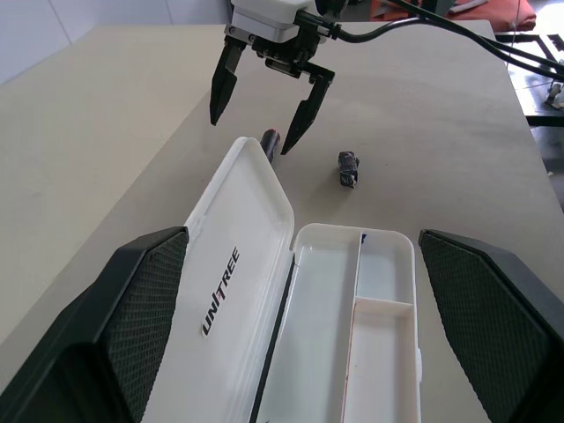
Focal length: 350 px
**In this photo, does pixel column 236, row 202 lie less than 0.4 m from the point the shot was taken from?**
yes

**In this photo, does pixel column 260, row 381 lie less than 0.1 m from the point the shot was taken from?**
no

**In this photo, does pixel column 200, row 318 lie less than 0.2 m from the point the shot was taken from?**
yes

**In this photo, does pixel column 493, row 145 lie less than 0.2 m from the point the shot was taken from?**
no

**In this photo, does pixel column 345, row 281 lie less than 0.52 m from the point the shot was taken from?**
yes

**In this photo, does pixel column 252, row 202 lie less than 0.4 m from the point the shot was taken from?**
yes

